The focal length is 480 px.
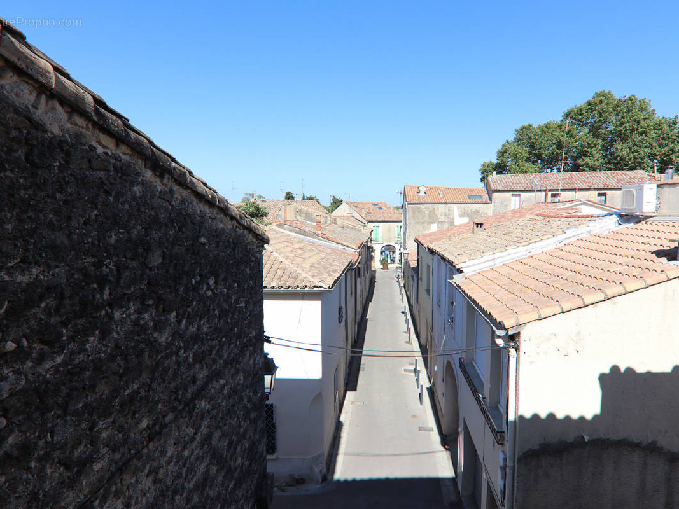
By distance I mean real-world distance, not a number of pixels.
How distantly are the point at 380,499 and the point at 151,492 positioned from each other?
26.1ft

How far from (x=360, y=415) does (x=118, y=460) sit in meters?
11.8

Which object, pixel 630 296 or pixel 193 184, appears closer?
pixel 193 184

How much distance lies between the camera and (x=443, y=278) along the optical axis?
523 inches

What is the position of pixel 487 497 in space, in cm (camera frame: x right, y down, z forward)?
(243, 398, 779)

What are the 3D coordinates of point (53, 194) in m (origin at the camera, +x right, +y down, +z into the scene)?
(-1.36, -0.29, 2.32)

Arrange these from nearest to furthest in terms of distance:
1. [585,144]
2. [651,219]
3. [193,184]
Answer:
[193,184], [651,219], [585,144]

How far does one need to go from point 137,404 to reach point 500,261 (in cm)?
781

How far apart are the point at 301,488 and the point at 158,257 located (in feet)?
29.0

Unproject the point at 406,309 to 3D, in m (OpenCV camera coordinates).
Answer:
(3.84, 3.13, 27.15)

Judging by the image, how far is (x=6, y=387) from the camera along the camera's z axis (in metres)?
2.13

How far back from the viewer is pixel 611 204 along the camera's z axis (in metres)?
35.4

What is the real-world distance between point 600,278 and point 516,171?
46510 mm

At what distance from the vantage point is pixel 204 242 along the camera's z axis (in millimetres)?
4214

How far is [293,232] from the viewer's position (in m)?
18.8

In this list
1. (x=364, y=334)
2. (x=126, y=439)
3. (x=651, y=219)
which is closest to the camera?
(x=126, y=439)

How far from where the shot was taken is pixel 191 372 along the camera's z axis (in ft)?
13.2

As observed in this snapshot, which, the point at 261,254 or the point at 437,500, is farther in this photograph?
the point at 437,500

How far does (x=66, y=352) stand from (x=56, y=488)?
68 cm

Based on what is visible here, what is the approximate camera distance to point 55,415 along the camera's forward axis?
7.99 feet

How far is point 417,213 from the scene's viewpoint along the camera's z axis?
4005 centimetres

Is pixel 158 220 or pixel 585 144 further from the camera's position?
pixel 585 144

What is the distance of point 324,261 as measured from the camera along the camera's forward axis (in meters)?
12.9
